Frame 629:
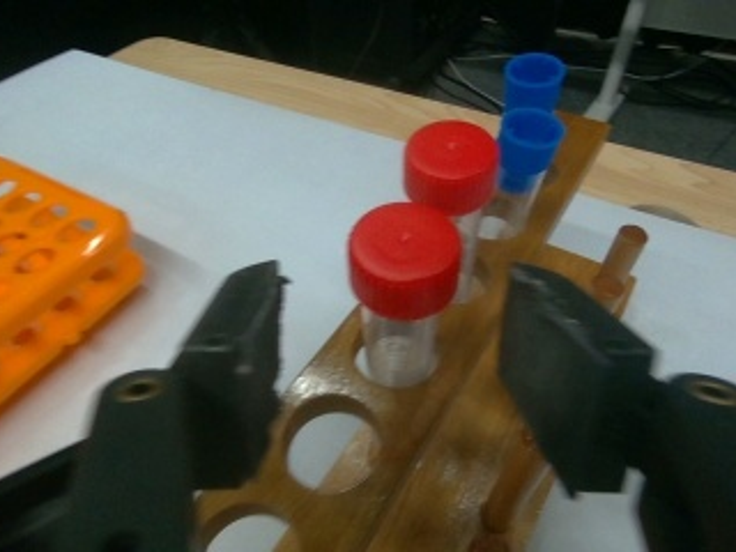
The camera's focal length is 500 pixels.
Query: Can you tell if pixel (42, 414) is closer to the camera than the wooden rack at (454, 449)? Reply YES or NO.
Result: NO.
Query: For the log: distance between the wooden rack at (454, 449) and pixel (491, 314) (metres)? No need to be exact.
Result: 0.07
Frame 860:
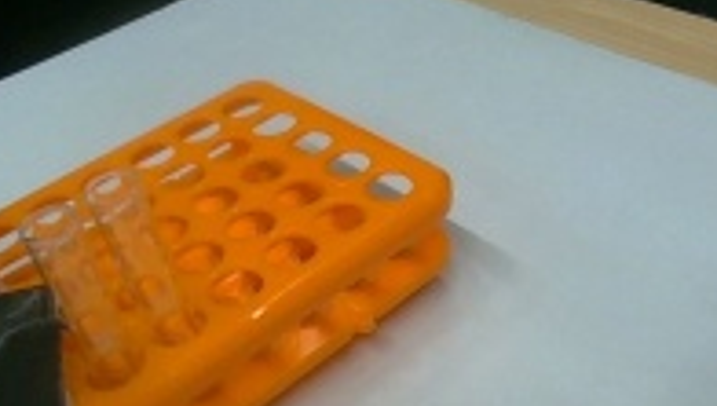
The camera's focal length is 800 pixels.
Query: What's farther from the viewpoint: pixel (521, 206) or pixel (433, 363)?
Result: pixel (521, 206)
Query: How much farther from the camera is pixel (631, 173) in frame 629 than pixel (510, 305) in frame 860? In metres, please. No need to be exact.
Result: 0.05
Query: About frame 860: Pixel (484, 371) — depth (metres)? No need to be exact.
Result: 0.27
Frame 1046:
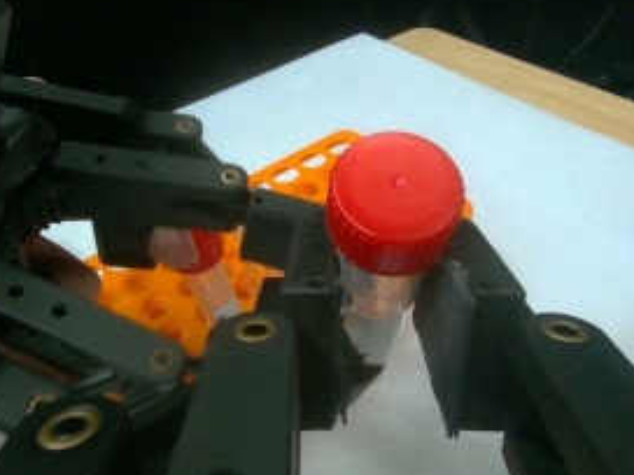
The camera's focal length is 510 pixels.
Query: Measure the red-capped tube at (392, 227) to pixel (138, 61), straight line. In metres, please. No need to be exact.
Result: 1.06
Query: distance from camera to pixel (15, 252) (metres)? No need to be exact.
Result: 0.13
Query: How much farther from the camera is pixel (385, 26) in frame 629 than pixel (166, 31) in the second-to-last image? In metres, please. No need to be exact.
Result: 0.91
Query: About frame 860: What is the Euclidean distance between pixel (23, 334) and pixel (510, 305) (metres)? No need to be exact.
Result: 0.24
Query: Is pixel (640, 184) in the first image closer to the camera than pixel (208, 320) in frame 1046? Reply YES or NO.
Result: NO.
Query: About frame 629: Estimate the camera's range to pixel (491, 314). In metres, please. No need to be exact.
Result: 0.14
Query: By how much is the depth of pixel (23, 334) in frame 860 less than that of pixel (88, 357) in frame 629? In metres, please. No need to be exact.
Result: 0.16
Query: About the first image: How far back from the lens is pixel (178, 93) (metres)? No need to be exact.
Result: 0.42
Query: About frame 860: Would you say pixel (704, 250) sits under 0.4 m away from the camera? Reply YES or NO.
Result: YES.
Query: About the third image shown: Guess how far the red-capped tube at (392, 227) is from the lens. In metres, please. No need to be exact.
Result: 0.07
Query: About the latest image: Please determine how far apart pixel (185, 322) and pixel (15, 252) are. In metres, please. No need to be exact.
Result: 0.13
